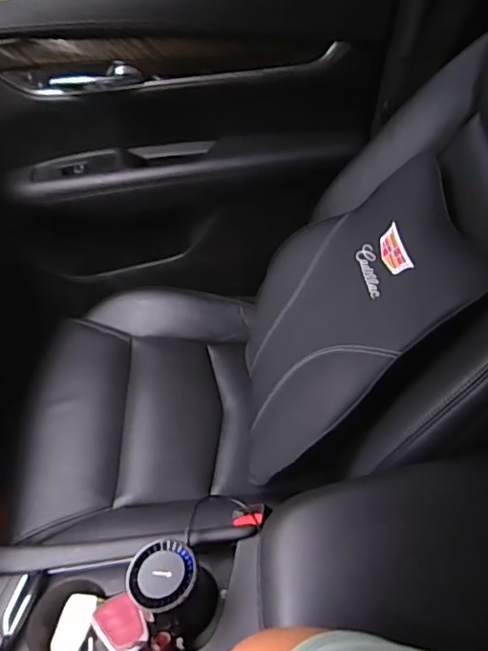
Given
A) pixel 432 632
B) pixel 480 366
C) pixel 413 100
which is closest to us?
pixel 480 366

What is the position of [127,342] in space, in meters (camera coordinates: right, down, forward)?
(-0.202, 0.030, 1.024)

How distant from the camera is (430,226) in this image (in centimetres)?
66.7

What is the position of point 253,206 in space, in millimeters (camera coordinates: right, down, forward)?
(24, -217, 1000)

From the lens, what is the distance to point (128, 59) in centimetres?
88.0

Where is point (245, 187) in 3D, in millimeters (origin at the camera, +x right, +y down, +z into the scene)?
(10, -249, 989)

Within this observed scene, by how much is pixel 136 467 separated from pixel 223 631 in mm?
358

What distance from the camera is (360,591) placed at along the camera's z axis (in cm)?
72.0

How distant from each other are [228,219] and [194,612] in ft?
2.252

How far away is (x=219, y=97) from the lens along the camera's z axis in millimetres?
1005

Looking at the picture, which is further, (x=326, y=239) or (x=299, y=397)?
(x=326, y=239)

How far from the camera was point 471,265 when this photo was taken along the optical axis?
588mm

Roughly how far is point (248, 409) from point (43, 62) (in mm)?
635

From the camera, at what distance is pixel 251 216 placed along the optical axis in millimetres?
1011

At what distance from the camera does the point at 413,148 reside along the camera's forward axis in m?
0.761

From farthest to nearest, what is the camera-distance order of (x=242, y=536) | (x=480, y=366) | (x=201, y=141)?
(x=201, y=141) → (x=242, y=536) → (x=480, y=366)

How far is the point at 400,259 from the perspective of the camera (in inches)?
26.29

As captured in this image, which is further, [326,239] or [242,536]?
[326,239]

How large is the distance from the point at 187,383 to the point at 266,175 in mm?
387

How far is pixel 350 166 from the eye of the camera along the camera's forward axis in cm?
85.6

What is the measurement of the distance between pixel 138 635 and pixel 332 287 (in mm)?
468

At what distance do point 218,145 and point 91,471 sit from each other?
58.0cm

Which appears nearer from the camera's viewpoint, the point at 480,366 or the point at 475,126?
the point at 480,366
